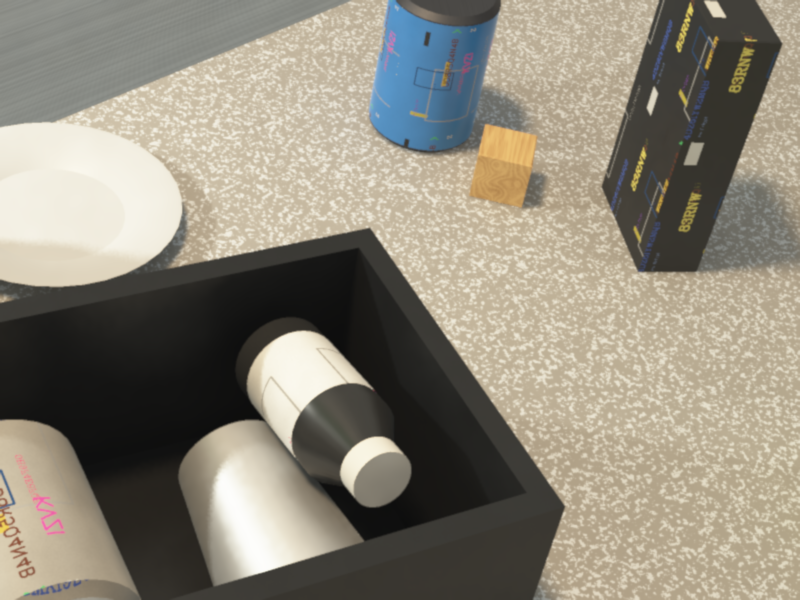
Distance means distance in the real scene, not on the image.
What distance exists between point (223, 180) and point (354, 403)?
0.331m

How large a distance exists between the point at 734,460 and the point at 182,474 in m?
0.330

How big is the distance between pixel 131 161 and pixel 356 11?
27.6 cm

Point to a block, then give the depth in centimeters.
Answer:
(503, 166), 103.2 centimeters

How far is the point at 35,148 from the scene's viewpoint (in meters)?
1.002

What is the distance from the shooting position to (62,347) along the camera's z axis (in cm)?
75.9

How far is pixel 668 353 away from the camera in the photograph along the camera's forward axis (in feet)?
3.175

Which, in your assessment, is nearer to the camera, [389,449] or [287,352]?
[389,449]

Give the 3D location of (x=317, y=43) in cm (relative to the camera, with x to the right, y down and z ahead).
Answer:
(-6.1, -19.0, 116.1)

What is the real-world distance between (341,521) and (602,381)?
0.848 ft

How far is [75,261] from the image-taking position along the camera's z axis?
935 millimetres

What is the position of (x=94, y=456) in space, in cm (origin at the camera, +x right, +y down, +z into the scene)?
(-16.0, 8.2, 82.3)

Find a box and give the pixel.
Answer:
(687,127)

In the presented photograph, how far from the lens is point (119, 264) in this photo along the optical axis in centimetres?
92.9

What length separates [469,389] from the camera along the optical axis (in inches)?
29.32

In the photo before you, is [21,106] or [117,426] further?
[21,106]

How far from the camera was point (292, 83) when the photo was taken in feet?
3.668

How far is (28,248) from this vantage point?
941 millimetres

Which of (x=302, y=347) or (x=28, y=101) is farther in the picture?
(x=28, y=101)
